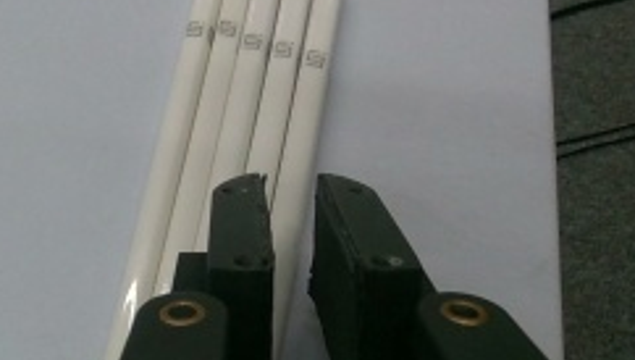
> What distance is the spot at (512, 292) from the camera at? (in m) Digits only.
0.120
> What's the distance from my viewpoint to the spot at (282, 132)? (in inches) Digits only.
5.2
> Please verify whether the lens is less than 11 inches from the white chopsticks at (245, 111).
yes
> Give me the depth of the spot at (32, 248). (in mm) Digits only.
122
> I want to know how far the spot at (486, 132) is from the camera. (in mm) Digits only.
141
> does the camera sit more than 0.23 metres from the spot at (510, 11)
no
